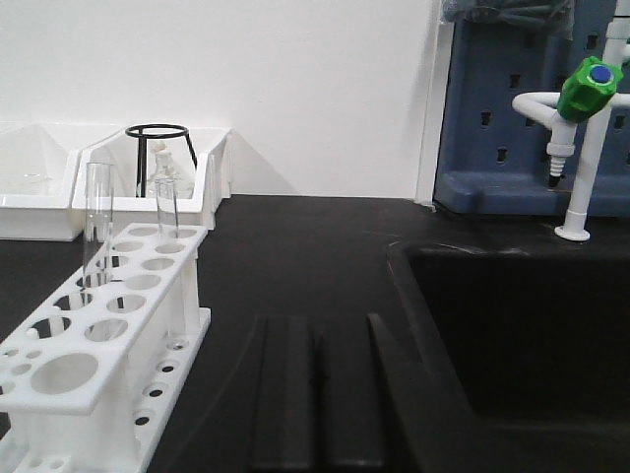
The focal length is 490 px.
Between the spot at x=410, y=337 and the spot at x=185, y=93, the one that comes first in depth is the spot at x=410, y=337.
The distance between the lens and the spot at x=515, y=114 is 755 millimetres.
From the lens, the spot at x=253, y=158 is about 810 millimetres away.
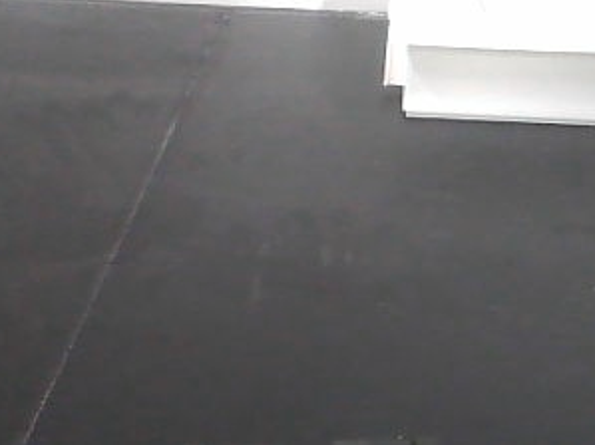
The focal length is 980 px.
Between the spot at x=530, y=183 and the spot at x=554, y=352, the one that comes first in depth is the spot at x=554, y=352.
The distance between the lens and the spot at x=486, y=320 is 411 millimetres.
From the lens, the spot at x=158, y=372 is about 377 millimetres away.
